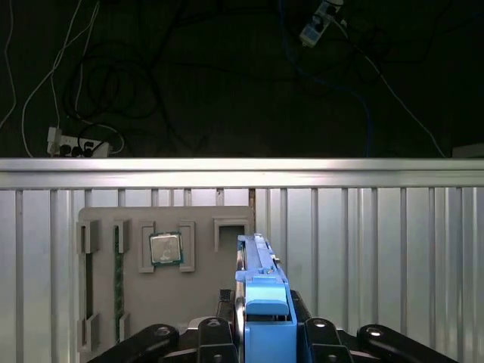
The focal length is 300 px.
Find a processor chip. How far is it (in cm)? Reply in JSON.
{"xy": [165, 245], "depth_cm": 34.6}
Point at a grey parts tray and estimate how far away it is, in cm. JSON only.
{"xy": [128, 294], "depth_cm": 35.5}
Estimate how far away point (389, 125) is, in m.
1.25
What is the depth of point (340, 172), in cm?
38.4
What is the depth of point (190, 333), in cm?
10.8
